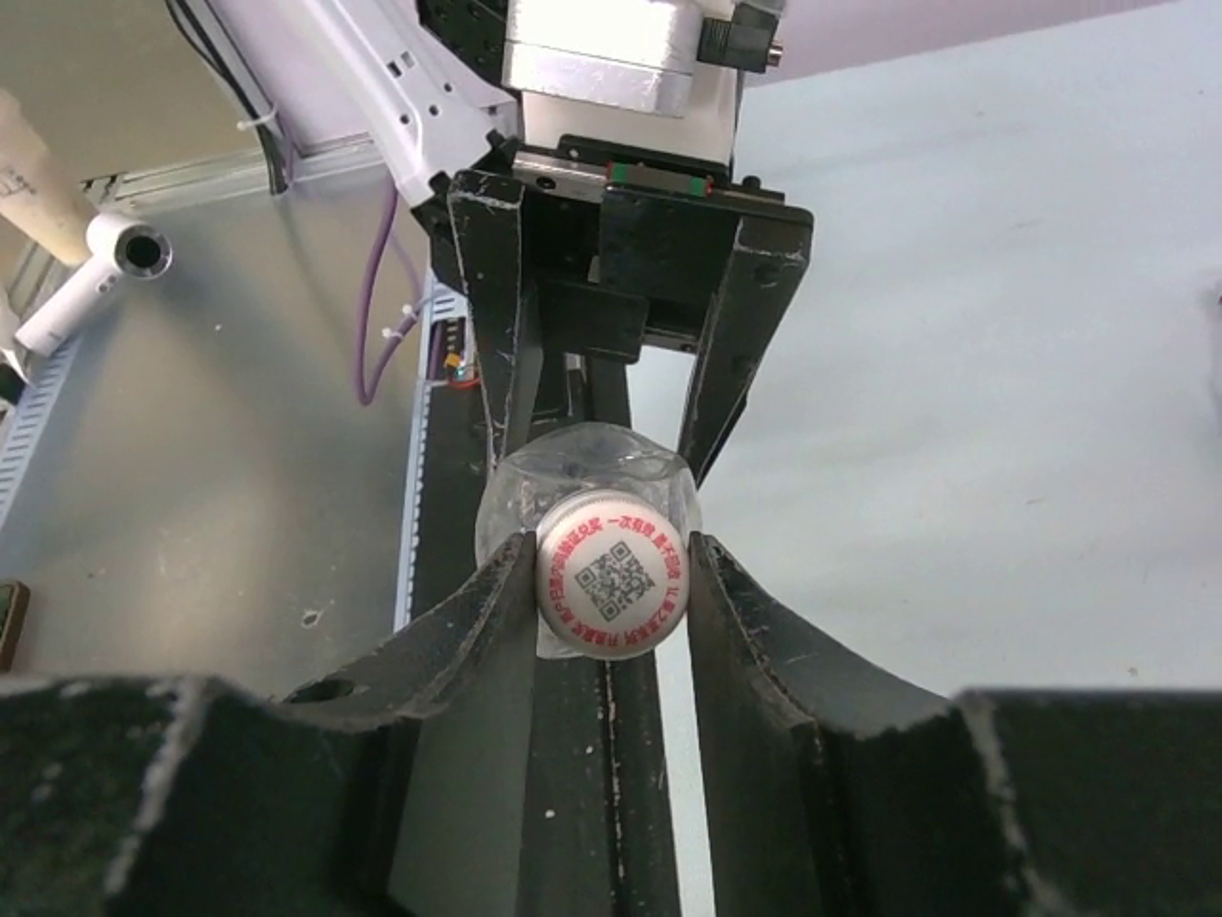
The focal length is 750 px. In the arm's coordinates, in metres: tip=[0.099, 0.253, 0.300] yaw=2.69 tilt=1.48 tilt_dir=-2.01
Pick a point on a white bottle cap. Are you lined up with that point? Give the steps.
White bottle cap: pixel (613, 581)
Going straight down, the gripper lands at: (613, 547)
Error right in the image ≈ 0.003 m
Error up in the image ≈ -0.014 m
Image right, in the arm's axes = (cos(yaw), sin(yaw)) = (cos(2.69), sin(2.69)) = (-0.900, 0.436)
Image up, in the arm's axes = (-sin(yaw), cos(yaw)) = (-0.436, -0.900)
Move = error right × image right + error up × image up = 0.003 × (-0.900, 0.436) + (-0.014) × (-0.436, -0.900) = (0.003, 0.014) m
Target = tip + move = (0.099, 0.253) + (0.003, 0.014) = (0.102, 0.267) m
Distance to move = √(0.003² + 0.014²) = 0.014 m
Lined up (within 0.02 m)? 0.014 < 0.02, so yes
